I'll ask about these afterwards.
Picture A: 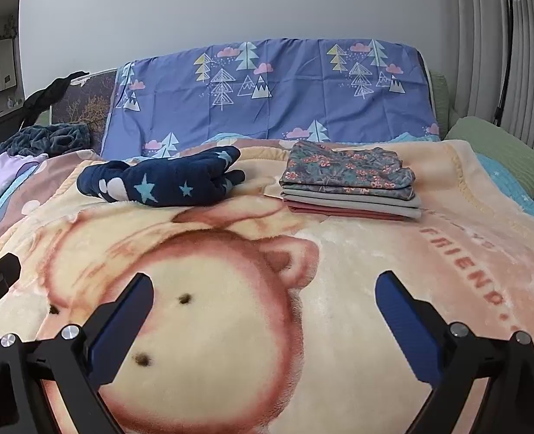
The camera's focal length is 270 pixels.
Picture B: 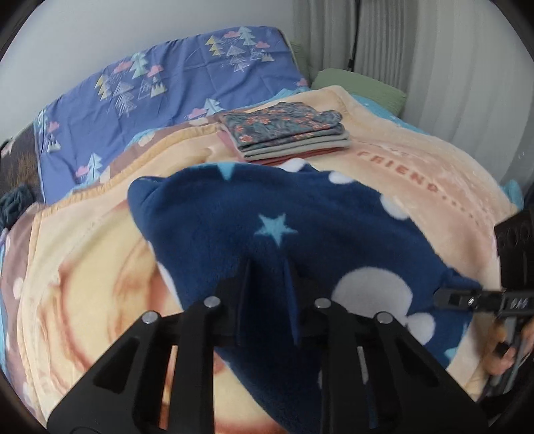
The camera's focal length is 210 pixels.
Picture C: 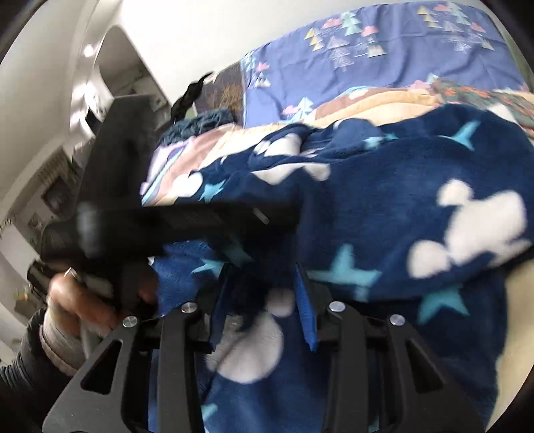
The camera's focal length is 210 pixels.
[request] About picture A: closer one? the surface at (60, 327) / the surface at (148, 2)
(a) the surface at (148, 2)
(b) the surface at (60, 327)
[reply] b
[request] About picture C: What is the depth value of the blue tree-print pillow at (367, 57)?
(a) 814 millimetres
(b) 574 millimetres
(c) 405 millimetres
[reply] b
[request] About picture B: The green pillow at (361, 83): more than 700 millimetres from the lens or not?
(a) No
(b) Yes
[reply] b
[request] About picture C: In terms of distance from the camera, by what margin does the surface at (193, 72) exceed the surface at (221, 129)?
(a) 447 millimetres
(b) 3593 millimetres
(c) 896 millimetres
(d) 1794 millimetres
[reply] a
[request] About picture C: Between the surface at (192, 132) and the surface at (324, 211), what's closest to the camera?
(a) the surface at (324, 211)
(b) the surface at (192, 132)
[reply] a
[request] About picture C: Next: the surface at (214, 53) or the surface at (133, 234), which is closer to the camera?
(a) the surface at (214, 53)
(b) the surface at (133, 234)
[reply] b
